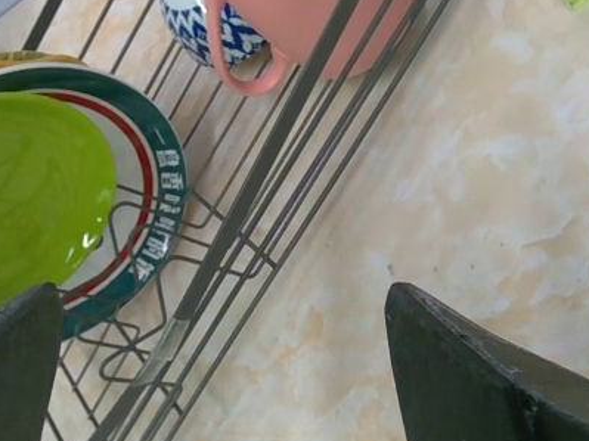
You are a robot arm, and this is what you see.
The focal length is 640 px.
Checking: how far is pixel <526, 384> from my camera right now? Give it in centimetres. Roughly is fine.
9 cm
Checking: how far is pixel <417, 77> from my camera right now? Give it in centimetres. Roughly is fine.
37 cm
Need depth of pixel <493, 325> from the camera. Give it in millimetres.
313 mm
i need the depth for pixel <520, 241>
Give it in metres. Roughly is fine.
0.32 m
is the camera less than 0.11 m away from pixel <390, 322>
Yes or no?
no
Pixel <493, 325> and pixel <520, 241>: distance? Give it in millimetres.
42 mm
